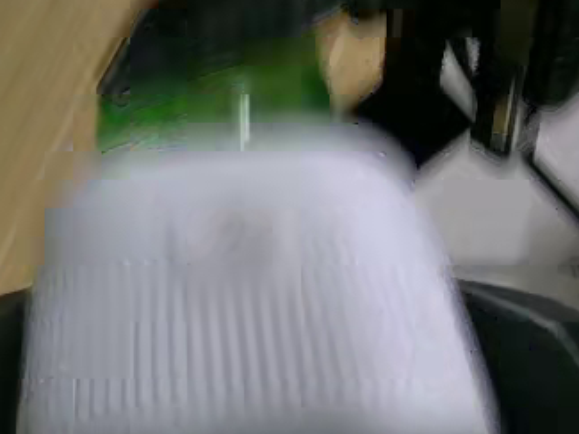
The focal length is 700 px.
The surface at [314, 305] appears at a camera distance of three inches.
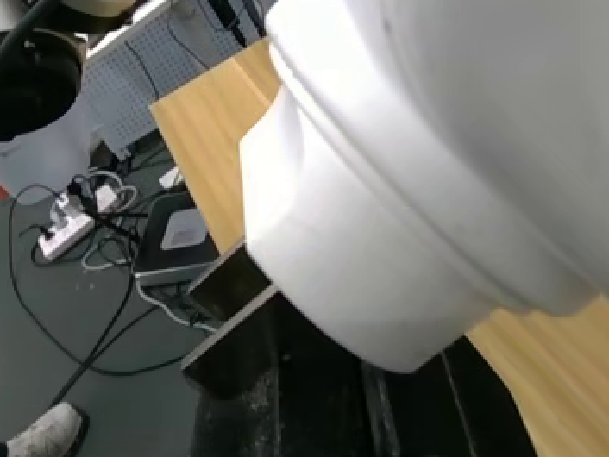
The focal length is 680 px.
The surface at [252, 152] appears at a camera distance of three inches.
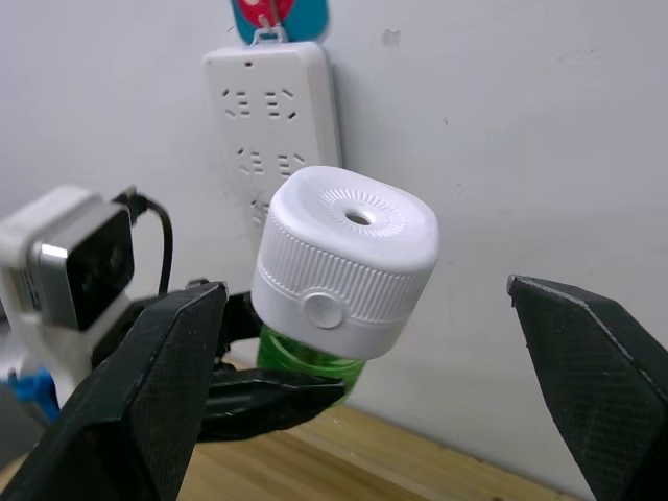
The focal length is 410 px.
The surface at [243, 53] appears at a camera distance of ten inches.
